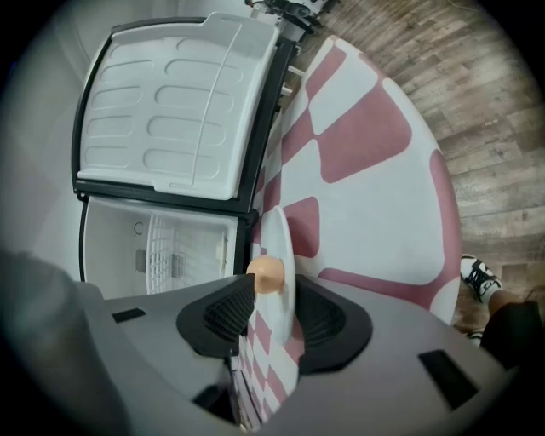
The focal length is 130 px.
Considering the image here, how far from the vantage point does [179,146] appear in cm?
18.7

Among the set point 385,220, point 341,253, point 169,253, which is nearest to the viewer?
point 385,220

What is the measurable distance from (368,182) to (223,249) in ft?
1.198

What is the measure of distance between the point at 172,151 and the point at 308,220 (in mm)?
256

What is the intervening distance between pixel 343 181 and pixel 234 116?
222 mm

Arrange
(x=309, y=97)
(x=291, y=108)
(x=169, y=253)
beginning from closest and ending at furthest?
(x=309, y=97), (x=291, y=108), (x=169, y=253)

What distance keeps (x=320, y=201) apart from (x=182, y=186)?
7.63 inches

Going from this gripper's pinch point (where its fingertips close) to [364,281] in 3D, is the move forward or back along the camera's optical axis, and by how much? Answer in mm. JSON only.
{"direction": "back", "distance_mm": 38}

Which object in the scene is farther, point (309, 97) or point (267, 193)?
point (267, 193)

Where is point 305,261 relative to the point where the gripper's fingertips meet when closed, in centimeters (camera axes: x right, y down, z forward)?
(4.2, -0.1, 2.4)

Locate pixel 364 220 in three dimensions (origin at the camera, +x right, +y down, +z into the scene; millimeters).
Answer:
(62, 5, 77)

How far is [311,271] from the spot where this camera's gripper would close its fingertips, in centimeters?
4.7

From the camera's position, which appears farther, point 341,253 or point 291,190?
point 291,190

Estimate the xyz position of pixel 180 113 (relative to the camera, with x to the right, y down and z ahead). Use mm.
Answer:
(-166, -179, 166)

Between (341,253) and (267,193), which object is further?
(267,193)

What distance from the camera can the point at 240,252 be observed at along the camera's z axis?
302mm

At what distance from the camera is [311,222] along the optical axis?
13.2 centimetres

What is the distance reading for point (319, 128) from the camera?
0.423 feet

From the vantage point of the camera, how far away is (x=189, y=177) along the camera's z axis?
8.35 inches

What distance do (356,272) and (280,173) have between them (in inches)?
7.42

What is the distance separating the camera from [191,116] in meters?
0.175

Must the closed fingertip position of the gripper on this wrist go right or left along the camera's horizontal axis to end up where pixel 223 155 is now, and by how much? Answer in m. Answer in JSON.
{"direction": "left", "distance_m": 0.084}

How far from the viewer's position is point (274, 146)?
26.7 centimetres

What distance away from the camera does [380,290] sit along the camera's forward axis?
57 millimetres

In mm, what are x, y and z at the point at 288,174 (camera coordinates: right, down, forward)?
(24, -60, 194)

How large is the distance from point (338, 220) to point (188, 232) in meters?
0.505

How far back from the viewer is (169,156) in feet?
0.610
